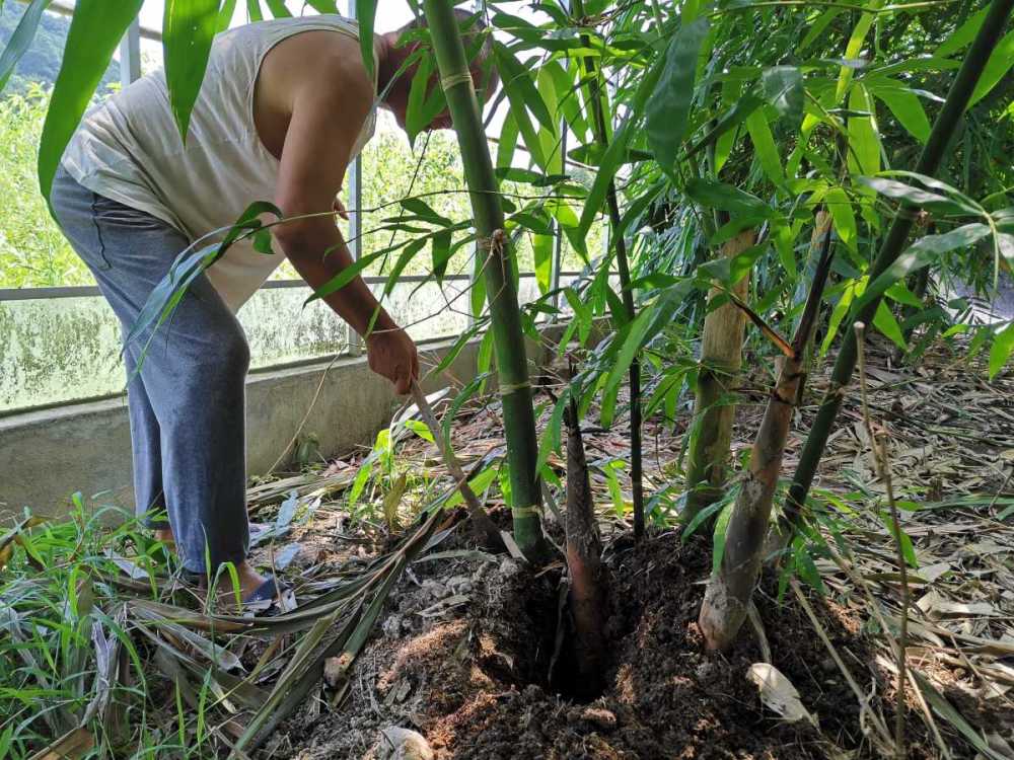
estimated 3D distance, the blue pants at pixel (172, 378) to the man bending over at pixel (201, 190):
43 centimetres
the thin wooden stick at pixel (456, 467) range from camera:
161 centimetres
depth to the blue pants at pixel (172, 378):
185 centimetres
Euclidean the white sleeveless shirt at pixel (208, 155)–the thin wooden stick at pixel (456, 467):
89 centimetres
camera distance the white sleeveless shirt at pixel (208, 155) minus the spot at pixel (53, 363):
-69 centimetres
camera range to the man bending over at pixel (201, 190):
200 centimetres
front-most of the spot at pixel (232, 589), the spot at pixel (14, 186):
the spot at pixel (232, 589)
